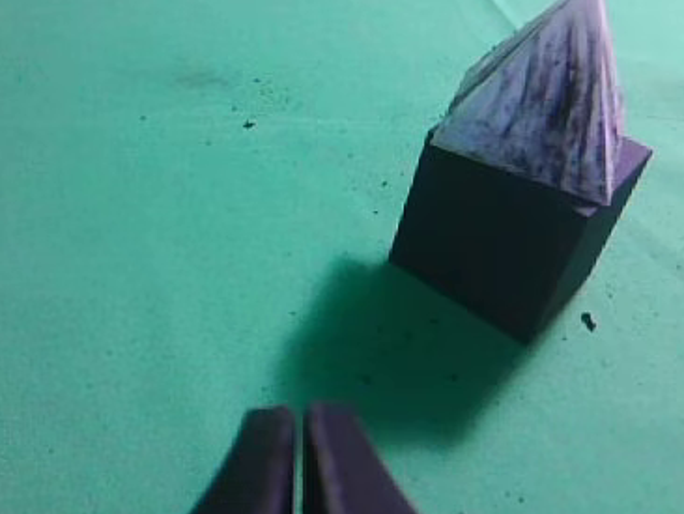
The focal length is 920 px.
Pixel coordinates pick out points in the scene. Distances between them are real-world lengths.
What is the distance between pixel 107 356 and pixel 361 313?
0.267 ft

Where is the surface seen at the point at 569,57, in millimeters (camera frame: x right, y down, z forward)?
(64, -57, 265)

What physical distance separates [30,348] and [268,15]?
9.29 inches

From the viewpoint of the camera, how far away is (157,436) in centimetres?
24.4

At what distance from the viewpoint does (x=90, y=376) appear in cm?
25.4

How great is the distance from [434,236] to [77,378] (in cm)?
12.0

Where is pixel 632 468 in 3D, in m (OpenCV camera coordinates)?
(0.082, 0.059, 0.268)

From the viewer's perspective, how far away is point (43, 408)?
0.801ft

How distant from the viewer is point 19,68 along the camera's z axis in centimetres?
36.4

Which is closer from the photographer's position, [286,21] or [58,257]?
[58,257]

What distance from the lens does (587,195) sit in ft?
0.852

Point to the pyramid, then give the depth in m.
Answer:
[548, 98], 0.265 m

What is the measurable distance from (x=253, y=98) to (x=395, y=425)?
0.172 meters

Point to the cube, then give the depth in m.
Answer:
[511, 234], 0.279 m

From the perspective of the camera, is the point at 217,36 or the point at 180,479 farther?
the point at 217,36

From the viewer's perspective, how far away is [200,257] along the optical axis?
30.1cm

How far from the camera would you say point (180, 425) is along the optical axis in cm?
24.8

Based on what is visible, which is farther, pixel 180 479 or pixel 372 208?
pixel 372 208

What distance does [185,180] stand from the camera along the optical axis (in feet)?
1.084
